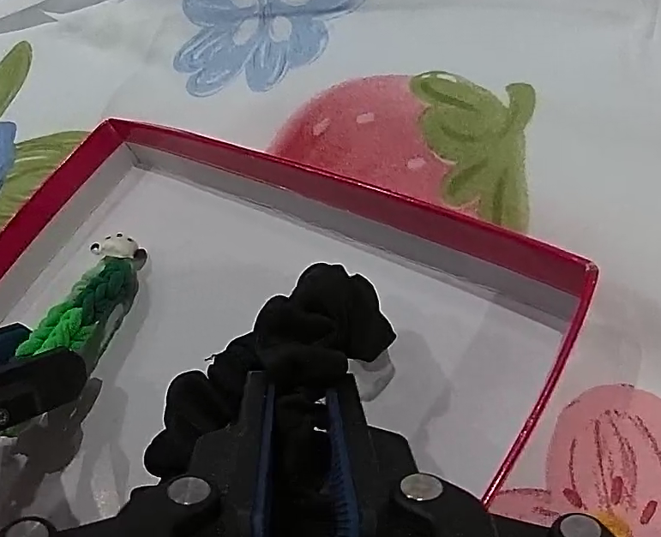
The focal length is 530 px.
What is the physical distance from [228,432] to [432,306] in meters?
0.074

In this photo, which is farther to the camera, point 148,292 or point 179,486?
point 148,292

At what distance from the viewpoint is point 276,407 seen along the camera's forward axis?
0.114 metres

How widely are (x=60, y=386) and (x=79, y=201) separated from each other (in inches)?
3.97

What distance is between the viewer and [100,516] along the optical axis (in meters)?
0.141

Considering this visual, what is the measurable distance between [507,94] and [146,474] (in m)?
0.168

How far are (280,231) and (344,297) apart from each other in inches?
2.19

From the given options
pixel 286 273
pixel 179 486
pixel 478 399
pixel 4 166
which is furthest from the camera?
pixel 4 166

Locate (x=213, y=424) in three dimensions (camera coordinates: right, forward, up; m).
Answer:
(-0.029, 0.127, -0.040)

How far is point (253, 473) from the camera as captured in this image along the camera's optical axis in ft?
0.280

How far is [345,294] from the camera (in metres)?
0.133

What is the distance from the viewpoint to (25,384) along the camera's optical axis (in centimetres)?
13.7

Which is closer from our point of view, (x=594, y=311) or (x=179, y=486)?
(x=179, y=486)

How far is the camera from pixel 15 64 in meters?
0.291

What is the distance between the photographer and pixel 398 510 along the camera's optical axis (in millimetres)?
77

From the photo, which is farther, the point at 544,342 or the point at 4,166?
the point at 4,166

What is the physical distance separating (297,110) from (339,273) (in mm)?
95

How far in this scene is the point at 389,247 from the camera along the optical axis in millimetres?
160

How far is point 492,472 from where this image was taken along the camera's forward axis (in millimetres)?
119

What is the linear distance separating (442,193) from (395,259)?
0.026m

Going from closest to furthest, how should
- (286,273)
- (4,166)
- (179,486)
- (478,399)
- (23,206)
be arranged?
(179,486) < (478,399) < (286,273) < (23,206) < (4,166)

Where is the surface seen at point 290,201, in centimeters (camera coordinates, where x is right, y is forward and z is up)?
(-1.4, 17.9, 2.3)

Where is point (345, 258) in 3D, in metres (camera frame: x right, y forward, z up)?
(0.005, 0.167, 0.003)
